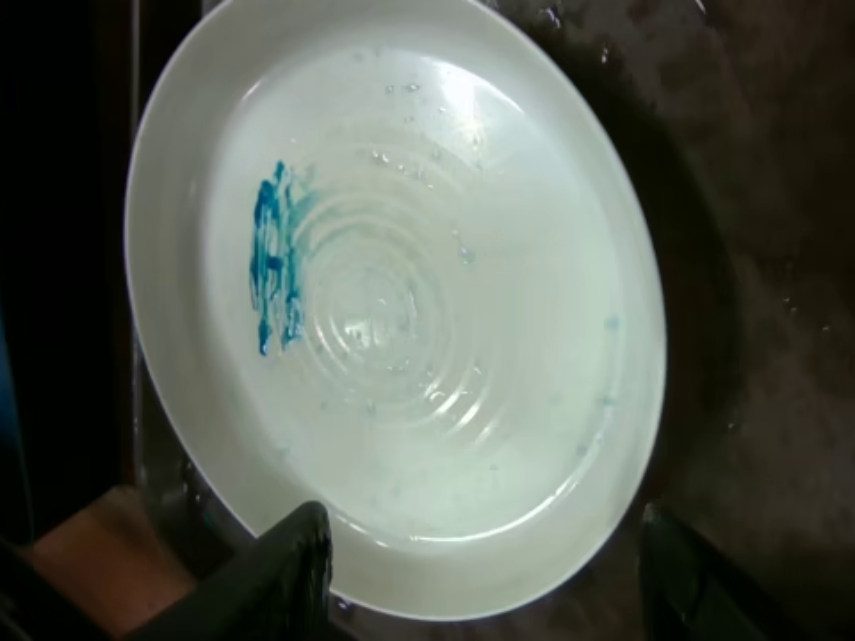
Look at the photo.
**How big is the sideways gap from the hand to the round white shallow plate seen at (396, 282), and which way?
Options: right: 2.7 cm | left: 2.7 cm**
left: 2.7 cm

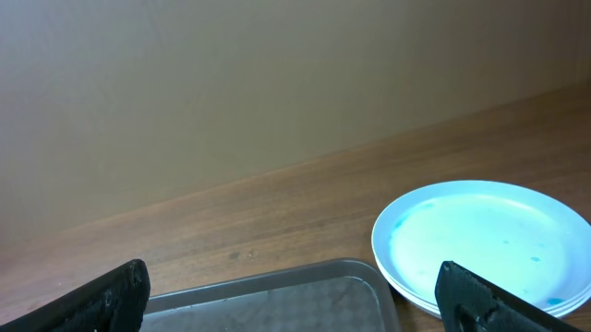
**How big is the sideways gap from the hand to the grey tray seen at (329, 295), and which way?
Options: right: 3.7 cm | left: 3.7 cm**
right: 3.7 cm

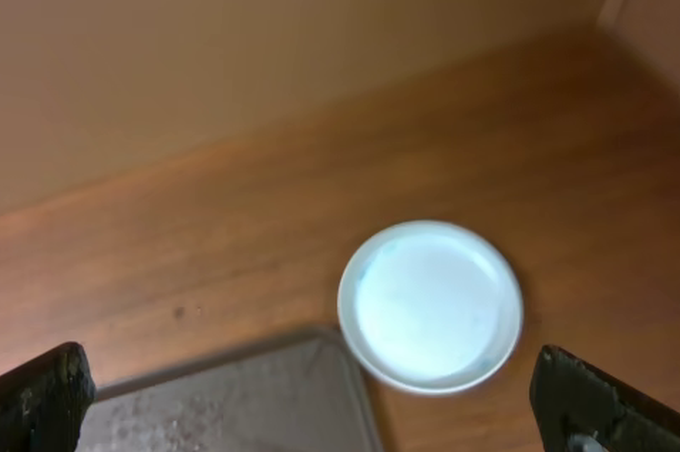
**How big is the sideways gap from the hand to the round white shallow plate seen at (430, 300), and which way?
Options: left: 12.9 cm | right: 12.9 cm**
right: 12.9 cm

